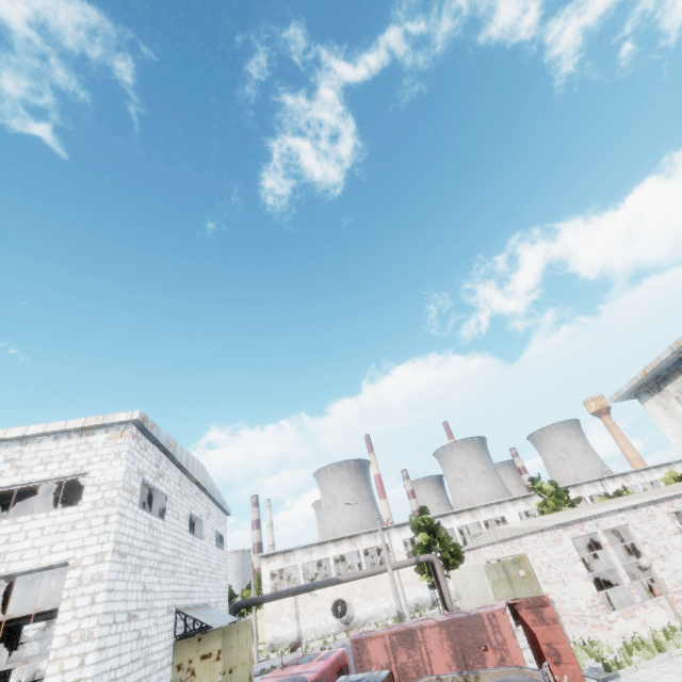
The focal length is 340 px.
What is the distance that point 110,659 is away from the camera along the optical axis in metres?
9.39

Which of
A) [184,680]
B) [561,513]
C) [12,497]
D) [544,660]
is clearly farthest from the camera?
[561,513]

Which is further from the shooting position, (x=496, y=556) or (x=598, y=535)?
(x=496, y=556)

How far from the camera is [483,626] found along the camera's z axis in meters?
10.9

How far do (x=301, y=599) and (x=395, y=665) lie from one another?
38.1 metres

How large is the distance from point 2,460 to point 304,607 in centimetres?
4241

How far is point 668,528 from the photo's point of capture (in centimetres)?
1853

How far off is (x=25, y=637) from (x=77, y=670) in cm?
4957

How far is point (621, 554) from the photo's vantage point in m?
20.3

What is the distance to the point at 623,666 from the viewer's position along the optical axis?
12859mm

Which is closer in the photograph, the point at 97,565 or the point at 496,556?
the point at 97,565

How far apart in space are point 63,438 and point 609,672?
22091 mm

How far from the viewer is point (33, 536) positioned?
1016cm

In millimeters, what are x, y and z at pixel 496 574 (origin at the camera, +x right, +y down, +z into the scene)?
(9008, 13590, 19812)

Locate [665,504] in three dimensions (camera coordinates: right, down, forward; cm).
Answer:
(1833, 924, 1927)

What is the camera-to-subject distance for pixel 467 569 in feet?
81.4

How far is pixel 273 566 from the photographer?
44.0 m

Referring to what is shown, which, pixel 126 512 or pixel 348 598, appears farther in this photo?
pixel 348 598

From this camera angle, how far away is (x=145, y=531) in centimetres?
1248

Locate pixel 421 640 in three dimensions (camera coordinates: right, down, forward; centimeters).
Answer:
(268, 999, 1135)

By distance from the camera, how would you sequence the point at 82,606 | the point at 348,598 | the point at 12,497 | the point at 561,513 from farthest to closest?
the point at 348,598 → the point at 561,513 → the point at 12,497 → the point at 82,606

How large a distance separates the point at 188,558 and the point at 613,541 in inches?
959

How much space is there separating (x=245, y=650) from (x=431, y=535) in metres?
18.4
